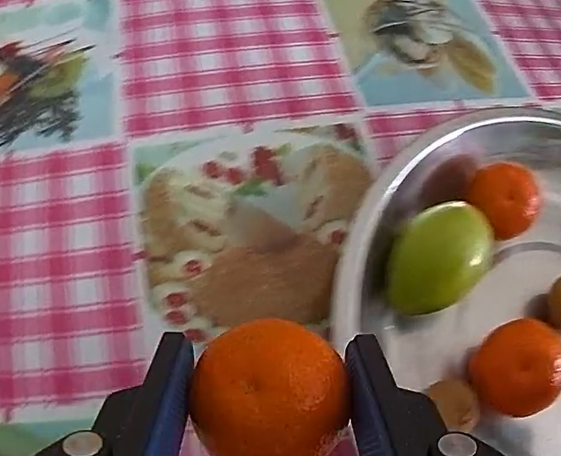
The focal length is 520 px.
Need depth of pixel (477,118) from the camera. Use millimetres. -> 232mm
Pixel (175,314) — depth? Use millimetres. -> 210mm
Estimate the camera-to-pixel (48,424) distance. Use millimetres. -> 183mm
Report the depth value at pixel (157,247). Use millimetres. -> 223mm
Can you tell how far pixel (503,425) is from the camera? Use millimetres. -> 200mm
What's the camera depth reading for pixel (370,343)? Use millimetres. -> 116mm
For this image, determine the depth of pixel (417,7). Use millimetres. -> 317mm
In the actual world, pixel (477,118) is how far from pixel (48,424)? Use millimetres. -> 233mm
